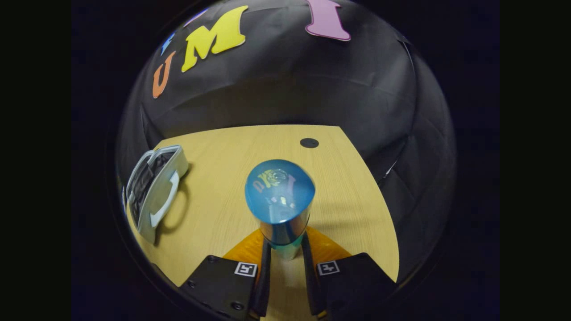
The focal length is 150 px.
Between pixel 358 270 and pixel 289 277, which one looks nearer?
pixel 358 270

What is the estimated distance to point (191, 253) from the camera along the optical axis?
0.611 feet

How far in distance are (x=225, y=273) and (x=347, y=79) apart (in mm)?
685

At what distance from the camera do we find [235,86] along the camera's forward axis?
473 millimetres

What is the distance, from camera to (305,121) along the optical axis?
586mm

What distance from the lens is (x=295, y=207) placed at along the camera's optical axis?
0.223 feet

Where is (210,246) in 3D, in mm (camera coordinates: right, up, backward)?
(-126, -143, -201)

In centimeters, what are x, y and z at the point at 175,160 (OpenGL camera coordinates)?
(-26.4, 3.7, -28.8)

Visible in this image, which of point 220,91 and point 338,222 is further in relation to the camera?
point 220,91

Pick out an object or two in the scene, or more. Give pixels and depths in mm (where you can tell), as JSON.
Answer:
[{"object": "wooden table", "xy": [231, 151]}, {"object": "blue cap", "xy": [279, 196], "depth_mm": 71}, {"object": "suitcase", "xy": [154, 196]}]

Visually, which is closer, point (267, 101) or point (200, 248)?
point (200, 248)

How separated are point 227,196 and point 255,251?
0.216 meters

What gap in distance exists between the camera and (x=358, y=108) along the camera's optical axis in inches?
20.44

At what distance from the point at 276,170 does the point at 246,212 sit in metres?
0.211

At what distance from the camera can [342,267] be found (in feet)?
0.227

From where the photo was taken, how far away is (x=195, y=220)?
243 mm

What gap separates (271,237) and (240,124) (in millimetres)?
625

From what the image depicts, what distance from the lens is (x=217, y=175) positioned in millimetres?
345
